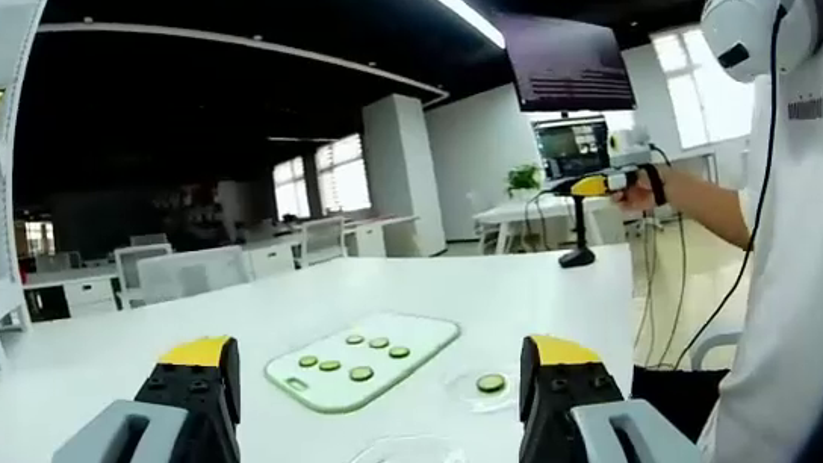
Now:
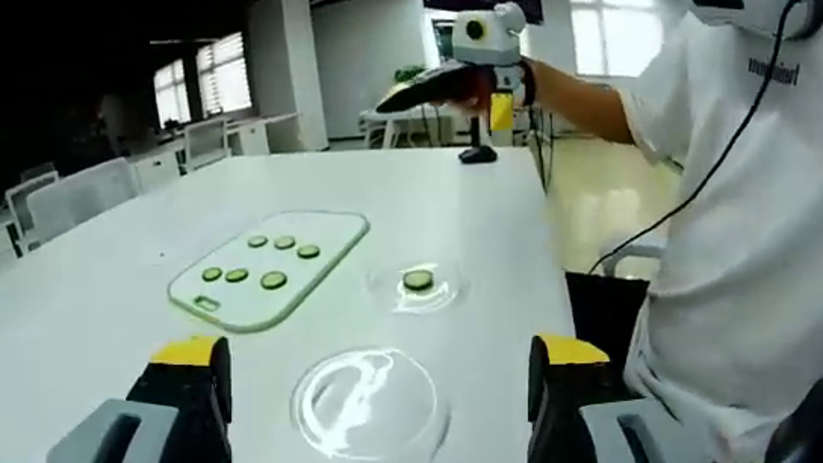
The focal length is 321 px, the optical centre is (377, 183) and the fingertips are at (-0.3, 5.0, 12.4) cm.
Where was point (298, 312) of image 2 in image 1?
[377, 401]
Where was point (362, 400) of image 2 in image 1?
out of view
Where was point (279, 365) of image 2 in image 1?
[347, 440]
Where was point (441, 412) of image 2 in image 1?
out of view
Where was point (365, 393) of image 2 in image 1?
out of view
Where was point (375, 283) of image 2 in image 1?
[452, 384]
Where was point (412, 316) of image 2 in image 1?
[475, 413]
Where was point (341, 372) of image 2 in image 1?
[396, 452]
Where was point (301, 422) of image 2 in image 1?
out of view
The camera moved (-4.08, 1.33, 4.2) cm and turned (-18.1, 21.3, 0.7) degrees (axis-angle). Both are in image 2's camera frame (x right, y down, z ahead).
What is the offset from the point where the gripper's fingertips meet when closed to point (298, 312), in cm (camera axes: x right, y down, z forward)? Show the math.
Same point in image 1: (377, 401)
Lens distortion: too large to triangulate
Depth ≈ 30.6 cm
Right of the camera ≈ -8.2 cm
Down from the camera ≈ 13.3 cm
Offset = (right, down, depth) − fingertips = (-8.2, 13.3, 30.6) − (-0.3, 5.0, 12.4) = (-7.9, 8.3, 18.2) cm
Between the fingers? no
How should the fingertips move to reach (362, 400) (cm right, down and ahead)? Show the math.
Same point in image 1: out of view, so can't triangulate
Depth ≈ 19.7 cm
Right of the camera ≈ -1.1 cm
Down from the camera ≈ 15.9 cm
Offset = (right, down, depth) − fingertips = (-1.1, 15.9, 19.7) − (-0.3, 5.0, 12.4) = (-0.8, 10.9, 7.3) cm
Between the fingers? no
